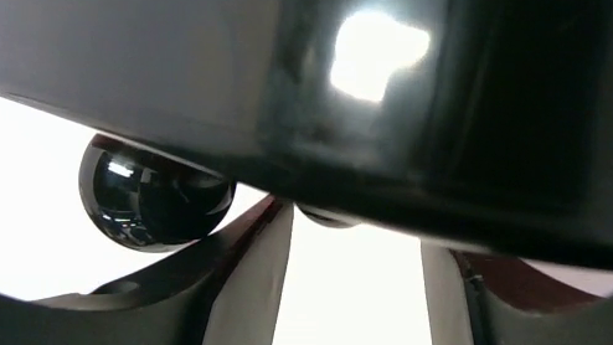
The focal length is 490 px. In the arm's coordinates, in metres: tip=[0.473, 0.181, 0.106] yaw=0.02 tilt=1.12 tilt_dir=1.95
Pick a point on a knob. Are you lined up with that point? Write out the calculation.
Knob: pixel (150, 202)
Where the gripper would land if lowered straight down: (355, 201)
Gap right in the image ≈ -0.003 m
Gap up in the image ≈ 0.000 m
Image right, in the arm's axes = (cos(yaw), sin(yaw)) = (cos(0.02), sin(0.02)) = (1.000, 0.020)
Image up, in the arm's axes = (-sin(yaw), cos(yaw)) = (-0.020, 1.000)
Move = gap right · image right + gap up · image up = -0.003 · (1.000, 0.020) + 0.000 · (-0.020, 1.000) = (-0.003, 0.000) m
New position = tip + move = (0.473, 0.181) + (-0.003, 0.000) = (0.470, 0.181) m
Distance to move = √((-0.003)² + 0.000²) = 0.003 m
Lined up (within 0.02 m)? 0.003 < 0.02, so yes
